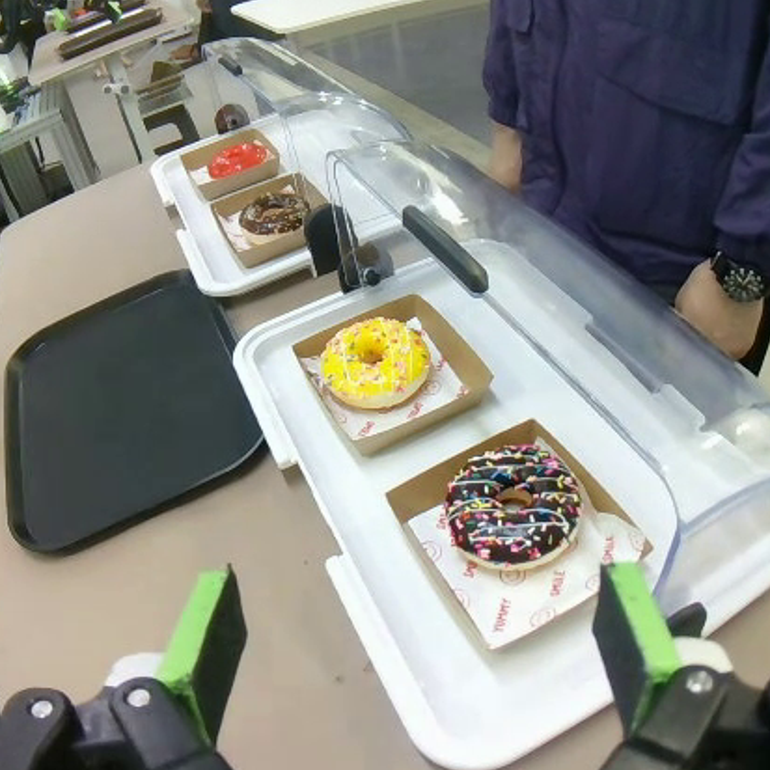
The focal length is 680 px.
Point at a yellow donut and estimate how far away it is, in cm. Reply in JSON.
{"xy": [377, 358], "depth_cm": 59.1}
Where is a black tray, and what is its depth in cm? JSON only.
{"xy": [127, 409], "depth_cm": 68.7}
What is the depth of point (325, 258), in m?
0.698
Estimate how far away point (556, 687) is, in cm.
36.8
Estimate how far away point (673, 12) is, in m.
0.480
